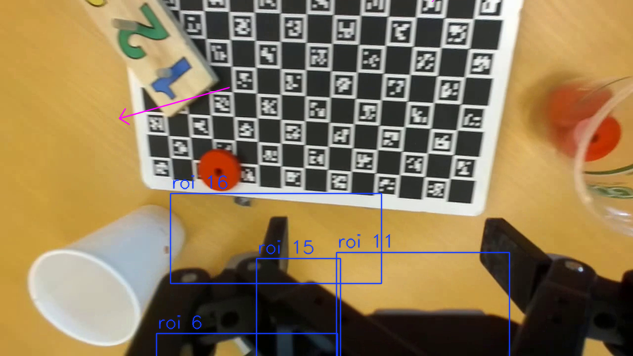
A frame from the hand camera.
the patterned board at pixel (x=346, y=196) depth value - 31.1 centimetres.
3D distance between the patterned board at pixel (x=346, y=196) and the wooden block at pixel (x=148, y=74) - 18.7 centimetres.
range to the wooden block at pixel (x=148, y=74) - 28.6 centimetres.
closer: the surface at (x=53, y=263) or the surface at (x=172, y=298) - The surface at (x=172, y=298).
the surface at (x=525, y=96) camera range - 28.3 centimetres.
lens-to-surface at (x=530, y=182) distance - 30.8 centimetres.
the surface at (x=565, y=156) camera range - 26.6 centimetres.
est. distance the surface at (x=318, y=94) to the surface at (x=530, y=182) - 19.4 centimetres.
